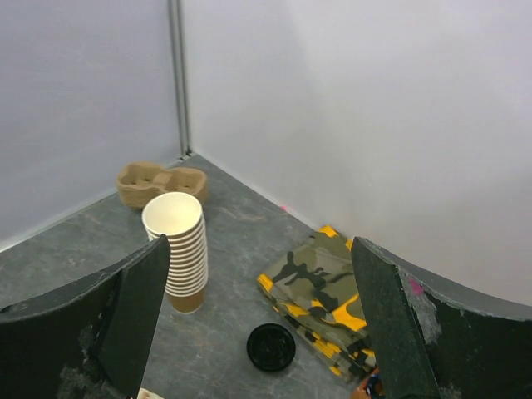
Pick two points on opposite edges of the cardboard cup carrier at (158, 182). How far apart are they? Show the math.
Actual span ≈ 21.5 cm
Opposite edges: (117, 188), (206, 177)
Span in the image = sqrt((206 - 117)^2 + (188 - 177)^2) = 90 px
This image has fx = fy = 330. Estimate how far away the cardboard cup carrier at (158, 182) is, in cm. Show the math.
Distance = focal length * actual span / span in the image = 330 * 21.5 / 90 = 78.8 cm
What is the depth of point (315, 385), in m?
0.576
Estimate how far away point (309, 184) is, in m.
0.816
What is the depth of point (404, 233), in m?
0.696
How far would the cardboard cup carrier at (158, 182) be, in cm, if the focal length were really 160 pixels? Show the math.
Distance = focal length * actual span / span in the image = 160 * 21.5 / 90 = 38.2 cm
